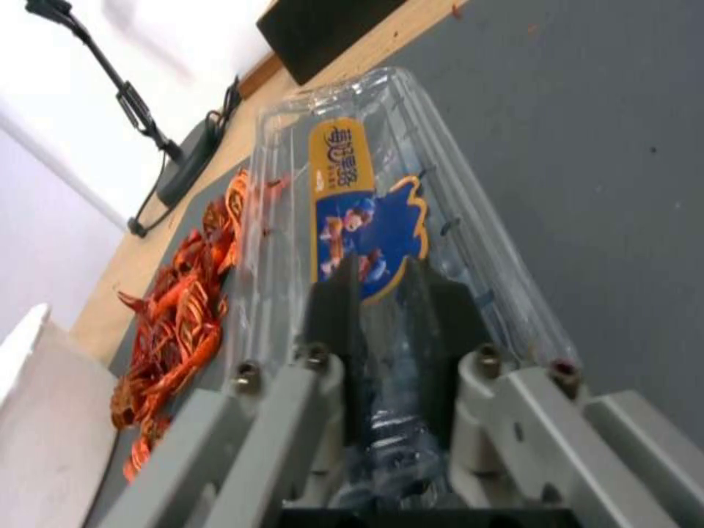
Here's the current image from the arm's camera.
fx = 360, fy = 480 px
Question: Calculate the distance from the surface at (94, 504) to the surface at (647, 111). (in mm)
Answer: 416

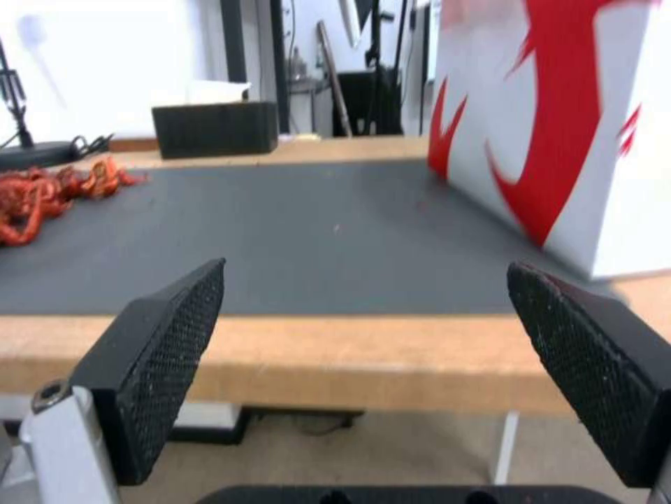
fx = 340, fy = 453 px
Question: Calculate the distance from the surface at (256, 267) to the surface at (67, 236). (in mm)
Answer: 235

